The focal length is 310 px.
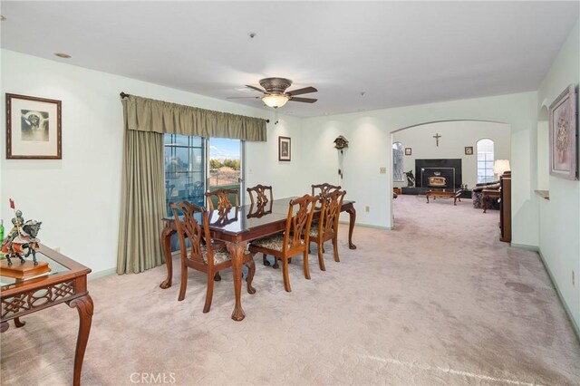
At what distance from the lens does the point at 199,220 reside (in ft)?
9.64

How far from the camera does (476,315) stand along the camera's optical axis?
2.59 metres

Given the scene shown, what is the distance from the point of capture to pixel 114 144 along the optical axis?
3.67m

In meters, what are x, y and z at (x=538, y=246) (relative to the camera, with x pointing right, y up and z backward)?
(3.56, -0.76, -4.42)

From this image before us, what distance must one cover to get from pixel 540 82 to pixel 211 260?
4.58 m

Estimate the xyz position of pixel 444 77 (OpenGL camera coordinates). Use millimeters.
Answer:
(1906, 1425, -3809)

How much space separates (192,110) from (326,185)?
2.26 m

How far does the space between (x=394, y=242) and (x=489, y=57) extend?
2.92 metres

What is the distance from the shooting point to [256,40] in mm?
2678

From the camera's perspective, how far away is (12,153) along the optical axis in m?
2.90

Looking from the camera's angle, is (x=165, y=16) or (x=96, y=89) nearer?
(x=165, y=16)

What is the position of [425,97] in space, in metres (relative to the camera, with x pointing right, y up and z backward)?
(2.14, 1.51, -4.87)

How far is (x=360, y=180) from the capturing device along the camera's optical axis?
6.33 m

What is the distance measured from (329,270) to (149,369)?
2.24 metres

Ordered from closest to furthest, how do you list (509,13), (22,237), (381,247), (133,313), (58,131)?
(22,237) → (509,13) → (133,313) → (58,131) → (381,247)

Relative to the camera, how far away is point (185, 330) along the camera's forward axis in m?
2.39

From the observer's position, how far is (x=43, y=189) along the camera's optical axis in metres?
3.12

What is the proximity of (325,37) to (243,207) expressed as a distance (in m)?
2.26

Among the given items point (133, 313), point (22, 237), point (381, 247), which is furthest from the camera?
point (381, 247)

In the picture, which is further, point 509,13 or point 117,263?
point 117,263

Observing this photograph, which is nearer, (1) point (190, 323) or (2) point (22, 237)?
(2) point (22, 237)

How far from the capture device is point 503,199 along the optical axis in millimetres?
4891

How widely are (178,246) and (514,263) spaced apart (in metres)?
4.51
